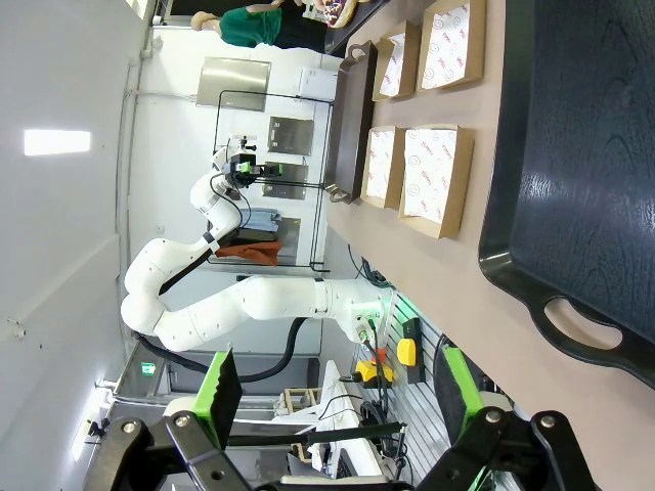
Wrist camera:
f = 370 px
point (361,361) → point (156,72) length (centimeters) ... 437.2
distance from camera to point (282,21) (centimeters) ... 242.8
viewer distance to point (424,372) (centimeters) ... 77.9
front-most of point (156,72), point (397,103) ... point (397,103)
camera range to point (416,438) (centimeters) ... 77.0
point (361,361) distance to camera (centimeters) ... 97.3
